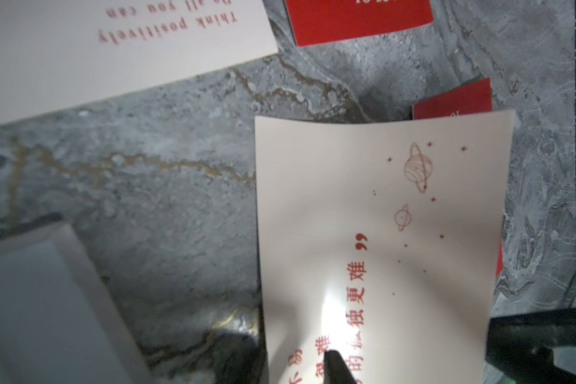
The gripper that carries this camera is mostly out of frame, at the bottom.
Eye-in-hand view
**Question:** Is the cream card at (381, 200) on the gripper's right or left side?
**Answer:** Right!

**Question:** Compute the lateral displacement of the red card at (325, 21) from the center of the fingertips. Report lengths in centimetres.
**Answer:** That's 1.1 centimetres to the right.

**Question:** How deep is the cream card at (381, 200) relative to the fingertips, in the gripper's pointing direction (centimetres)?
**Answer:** 3.2 centimetres or so.

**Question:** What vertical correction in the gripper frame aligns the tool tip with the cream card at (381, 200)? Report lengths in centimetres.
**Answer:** It's 4.9 centimetres up in the gripper's frame.

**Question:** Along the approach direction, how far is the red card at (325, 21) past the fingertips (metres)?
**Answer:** About 0.062 metres.

